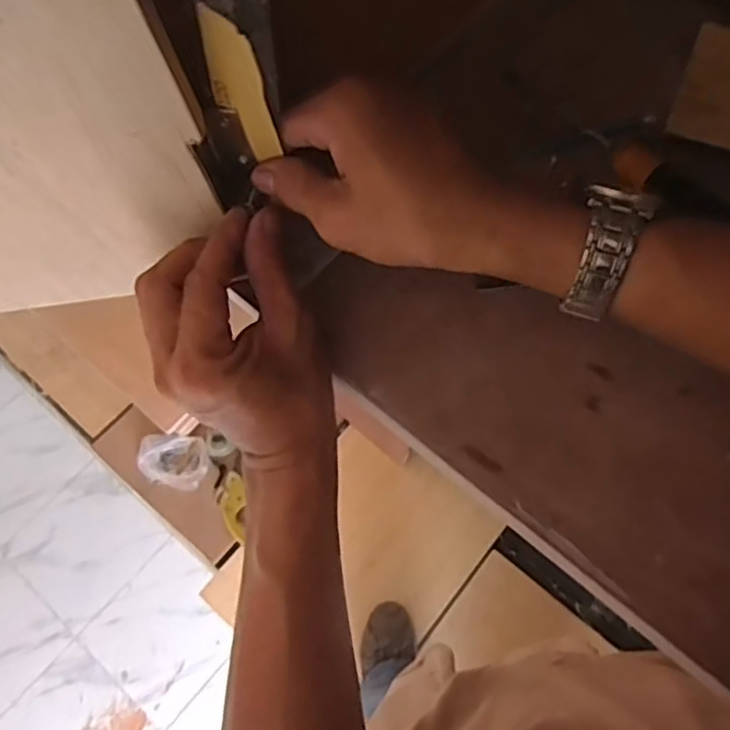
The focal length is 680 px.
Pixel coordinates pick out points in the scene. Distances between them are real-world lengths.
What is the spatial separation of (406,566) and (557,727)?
0.914 m

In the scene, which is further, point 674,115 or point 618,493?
point 674,115

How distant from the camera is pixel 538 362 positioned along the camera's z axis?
361 mm

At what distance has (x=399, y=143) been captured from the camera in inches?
10.86

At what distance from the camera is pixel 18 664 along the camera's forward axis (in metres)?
1.758

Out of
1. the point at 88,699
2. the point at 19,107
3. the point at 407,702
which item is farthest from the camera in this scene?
the point at 88,699

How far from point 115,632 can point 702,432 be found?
1.864 m

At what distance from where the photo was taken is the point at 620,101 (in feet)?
1.432

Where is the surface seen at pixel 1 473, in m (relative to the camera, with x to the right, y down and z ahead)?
(-1.020, 0.304, 1.939)

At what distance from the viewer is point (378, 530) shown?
125.8cm

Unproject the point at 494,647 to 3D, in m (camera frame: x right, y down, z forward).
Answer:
(0.232, 0.503, 1.218)

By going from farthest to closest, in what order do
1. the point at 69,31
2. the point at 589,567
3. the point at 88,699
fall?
the point at 88,699, the point at 589,567, the point at 69,31

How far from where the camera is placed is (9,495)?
1.939 meters

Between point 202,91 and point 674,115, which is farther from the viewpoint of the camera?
point 674,115

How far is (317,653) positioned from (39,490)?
1.822 metres

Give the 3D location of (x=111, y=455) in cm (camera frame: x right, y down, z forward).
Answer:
(-50.0, 17.7, 135.4)

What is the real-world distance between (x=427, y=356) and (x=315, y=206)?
0.107 metres

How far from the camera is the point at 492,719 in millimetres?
409

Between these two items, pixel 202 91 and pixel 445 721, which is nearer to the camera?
pixel 202 91

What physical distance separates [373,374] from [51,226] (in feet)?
0.589

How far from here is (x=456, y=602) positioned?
1231mm

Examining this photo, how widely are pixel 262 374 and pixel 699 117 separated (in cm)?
32.2

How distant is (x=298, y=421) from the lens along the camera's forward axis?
1.125 ft
